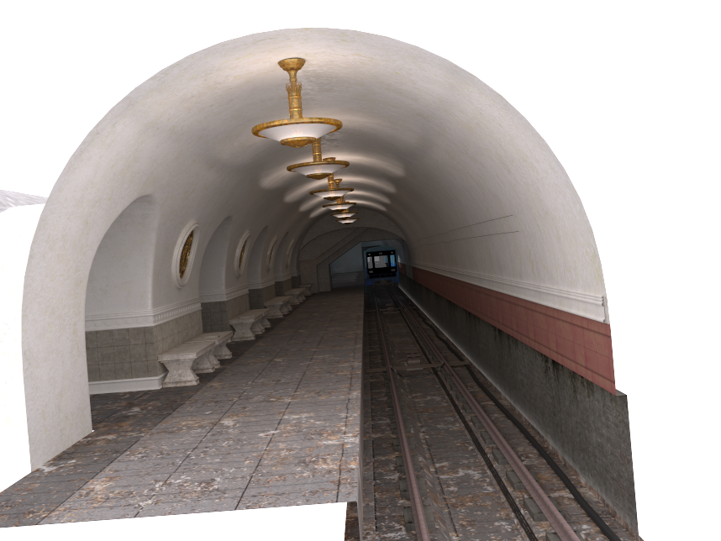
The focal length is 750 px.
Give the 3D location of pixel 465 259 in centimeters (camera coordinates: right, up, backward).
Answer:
(233, 23, -1654)

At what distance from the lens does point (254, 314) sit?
18716 millimetres

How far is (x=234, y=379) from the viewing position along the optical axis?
11817 mm

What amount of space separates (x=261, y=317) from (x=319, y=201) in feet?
30.7

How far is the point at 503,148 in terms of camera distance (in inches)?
334

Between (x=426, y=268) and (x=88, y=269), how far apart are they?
65.4ft

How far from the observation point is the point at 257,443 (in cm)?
752

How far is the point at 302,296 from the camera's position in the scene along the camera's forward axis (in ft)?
107

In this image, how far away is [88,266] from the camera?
28.5 ft

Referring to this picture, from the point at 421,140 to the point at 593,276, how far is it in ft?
16.4

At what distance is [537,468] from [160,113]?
6.19 meters

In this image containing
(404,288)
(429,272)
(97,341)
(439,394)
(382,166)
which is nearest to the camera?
(97,341)

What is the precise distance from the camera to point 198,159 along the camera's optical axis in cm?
1082

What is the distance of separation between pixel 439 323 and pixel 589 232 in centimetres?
1884

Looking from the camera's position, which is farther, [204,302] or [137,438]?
[204,302]

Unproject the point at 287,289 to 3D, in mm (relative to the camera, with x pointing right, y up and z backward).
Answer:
(-3031, -786, -31030)

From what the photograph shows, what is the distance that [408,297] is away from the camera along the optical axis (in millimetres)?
42882

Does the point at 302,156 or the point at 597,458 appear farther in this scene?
the point at 302,156

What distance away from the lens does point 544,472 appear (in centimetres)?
918

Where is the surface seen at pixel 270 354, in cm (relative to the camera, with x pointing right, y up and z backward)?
(-176, -164, -1448)

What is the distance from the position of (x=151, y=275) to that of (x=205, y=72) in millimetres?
4551

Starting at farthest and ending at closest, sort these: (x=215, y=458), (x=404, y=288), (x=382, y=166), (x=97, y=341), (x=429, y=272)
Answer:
1. (x=404, y=288)
2. (x=429, y=272)
3. (x=382, y=166)
4. (x=97, y=341)
5. (x=215, y=458)
